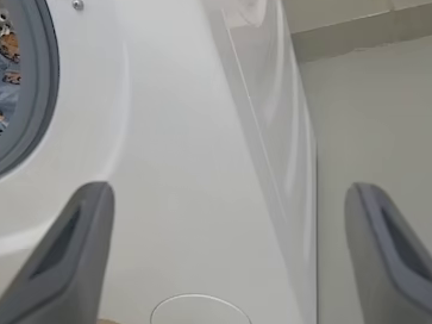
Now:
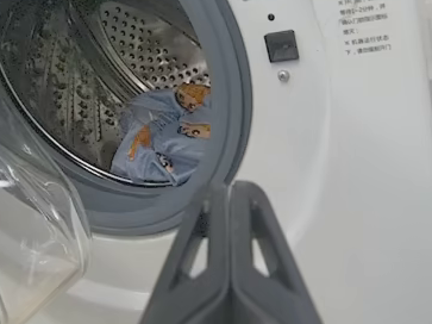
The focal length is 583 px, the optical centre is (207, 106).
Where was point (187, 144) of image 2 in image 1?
[13, 91]
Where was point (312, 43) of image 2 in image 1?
out of view
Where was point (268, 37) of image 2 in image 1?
out of view
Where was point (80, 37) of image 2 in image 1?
out of view
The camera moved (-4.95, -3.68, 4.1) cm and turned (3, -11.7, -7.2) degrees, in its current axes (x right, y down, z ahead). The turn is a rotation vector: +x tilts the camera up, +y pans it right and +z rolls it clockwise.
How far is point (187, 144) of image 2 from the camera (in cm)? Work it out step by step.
In image 1: (13, 91)
Lens distortion: small
Corrected for the turn = (13, 91) rotated by (-3, 11.7, 7.2) degrees = (140, 106)
Parallax in x = 140 - 187 = -47 px
Pixels from centre = 140 - 207 = -67 px
Depth = (focal length * move right - pixels from centre * move ahead) / parallax = (583 * (-4.95) - (-67) * 4.1) / (-47) = (-2885.85 - (-274.7)) / (-47) = -2611.15 / (-47) = 55.6 cm
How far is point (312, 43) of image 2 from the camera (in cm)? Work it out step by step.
In image 1: out of view, so can't triangulate
Estimated depth ~ 37.7 cm
